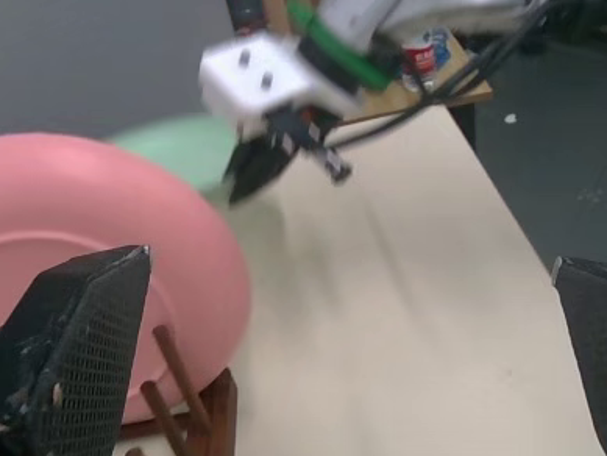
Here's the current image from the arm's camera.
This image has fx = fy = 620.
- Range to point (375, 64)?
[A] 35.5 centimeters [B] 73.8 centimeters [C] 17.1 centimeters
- [A]
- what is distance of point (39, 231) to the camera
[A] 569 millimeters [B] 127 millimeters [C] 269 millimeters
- [C]
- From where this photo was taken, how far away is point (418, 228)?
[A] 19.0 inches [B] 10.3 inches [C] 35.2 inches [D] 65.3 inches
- [A]
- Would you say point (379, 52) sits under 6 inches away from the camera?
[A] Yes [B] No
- [B]
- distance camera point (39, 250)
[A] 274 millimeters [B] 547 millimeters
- [A]
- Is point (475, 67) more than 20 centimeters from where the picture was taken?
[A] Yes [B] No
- [A]
